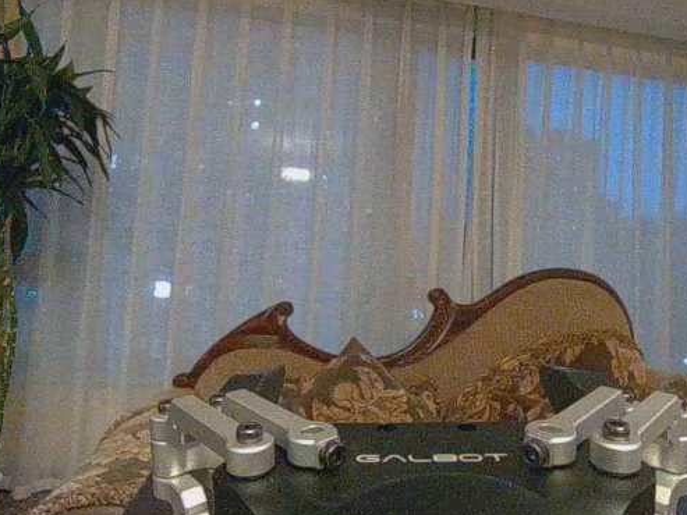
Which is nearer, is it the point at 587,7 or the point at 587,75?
the point at 587,7

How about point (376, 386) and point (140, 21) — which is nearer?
point (376, 386)

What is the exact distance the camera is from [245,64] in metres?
2.585

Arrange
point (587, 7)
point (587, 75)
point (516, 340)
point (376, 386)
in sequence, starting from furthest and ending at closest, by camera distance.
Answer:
point (587, 75) → point (587, 7) → point (516, 340) → point (376, 386)

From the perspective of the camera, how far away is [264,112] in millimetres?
2594

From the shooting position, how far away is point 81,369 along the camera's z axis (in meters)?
2.456

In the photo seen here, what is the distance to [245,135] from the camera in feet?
8.481

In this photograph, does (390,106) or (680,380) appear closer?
(680,380)

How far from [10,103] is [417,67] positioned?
5.722 feet

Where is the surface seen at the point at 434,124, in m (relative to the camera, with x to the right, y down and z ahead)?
(0.450, -0.660, 2.687)

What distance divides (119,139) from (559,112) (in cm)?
217.3

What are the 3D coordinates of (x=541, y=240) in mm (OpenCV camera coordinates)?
(1020, -90, 2761)

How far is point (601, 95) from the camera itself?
2.850 metres

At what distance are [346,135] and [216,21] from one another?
31.16 inches

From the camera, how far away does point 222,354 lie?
1.914 m

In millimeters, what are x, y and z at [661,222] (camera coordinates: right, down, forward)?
(1721, -192, 2839)

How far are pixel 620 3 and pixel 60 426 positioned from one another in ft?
10.041

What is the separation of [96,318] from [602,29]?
9.623ft

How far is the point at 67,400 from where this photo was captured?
2440mm

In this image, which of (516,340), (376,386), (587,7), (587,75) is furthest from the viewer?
(587,75)

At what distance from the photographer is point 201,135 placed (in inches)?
100.73

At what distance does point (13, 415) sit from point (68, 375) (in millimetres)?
257

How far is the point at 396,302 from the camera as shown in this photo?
2663mm
